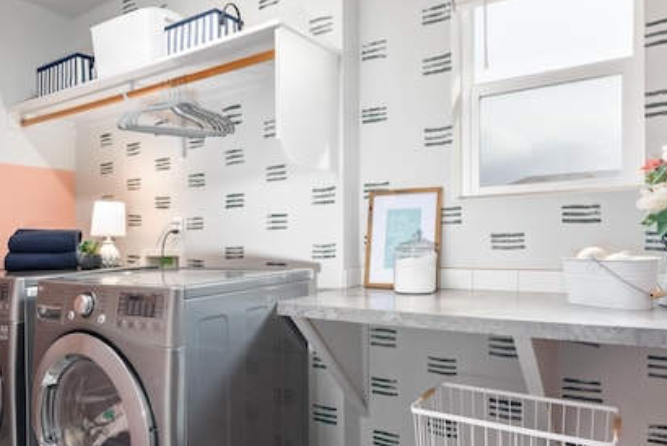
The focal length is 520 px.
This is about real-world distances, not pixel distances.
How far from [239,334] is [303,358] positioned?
17.3 inches

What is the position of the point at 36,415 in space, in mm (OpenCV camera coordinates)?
(-994, 645, 1625)

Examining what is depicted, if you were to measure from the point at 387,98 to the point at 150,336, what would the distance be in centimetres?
142

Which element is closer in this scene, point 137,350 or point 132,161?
point 137,350

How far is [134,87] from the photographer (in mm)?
2498

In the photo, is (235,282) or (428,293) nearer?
(235,282)

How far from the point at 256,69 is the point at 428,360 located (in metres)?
1.47

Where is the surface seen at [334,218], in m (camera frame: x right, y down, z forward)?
(0.00, -0.01, 2.25)

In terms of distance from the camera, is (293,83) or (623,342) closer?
(623,342)

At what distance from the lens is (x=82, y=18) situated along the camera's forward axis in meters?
3.21

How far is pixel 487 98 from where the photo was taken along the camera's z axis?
218 cm

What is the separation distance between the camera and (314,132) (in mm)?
2093

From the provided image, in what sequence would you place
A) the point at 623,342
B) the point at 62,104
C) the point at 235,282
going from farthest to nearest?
the point at 62,104, the point at 235,282, the point at 623,342

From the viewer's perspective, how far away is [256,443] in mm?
1704

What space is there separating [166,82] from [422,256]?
4.77ft

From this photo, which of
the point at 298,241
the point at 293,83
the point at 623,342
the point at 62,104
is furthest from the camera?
the point at 62,104

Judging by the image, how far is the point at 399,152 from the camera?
2.26 metres

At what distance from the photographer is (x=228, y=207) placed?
2.59 m

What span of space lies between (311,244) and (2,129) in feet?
6.37

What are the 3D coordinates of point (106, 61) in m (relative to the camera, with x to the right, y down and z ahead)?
(-1.11, -0.78, 2.49)

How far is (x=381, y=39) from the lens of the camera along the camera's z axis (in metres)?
2.31

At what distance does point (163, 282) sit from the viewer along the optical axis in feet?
5.21

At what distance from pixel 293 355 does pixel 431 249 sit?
67cm
